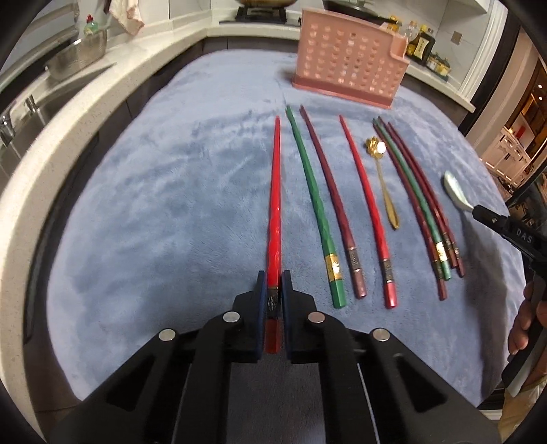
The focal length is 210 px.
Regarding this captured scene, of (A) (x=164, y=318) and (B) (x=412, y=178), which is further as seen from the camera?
(B) (x=412, y=178)

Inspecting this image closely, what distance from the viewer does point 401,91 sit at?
0.387 metres

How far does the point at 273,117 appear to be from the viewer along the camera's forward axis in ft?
0.765

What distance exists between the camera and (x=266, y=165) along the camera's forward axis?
0.619 ft

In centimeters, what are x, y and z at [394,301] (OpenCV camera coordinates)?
(9.1, 6.1, 13.2)

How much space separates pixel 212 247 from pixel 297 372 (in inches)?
4.14

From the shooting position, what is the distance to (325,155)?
207 mm

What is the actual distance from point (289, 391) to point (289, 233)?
0.378 feet

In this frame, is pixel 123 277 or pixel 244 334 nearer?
pixel 244 334

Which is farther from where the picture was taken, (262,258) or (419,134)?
(419,134)

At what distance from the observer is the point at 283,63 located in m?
0.367

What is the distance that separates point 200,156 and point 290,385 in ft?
0.667

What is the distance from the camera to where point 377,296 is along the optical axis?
0.459ft

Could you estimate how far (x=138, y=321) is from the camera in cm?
11.2

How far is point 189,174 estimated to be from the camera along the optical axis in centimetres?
17.3

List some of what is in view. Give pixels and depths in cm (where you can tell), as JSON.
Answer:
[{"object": "bright red chopstick", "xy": [275, 191], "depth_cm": 17.1}, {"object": "pink perforated utensil holder", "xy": [348, 57], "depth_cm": 23.2}, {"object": "blue cloth", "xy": [154, 204], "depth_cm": 15.3}, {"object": "sink", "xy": [42, 124]}]

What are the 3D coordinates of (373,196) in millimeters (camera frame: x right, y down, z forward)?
(97, -25, 187)

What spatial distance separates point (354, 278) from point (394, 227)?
0.222 feet
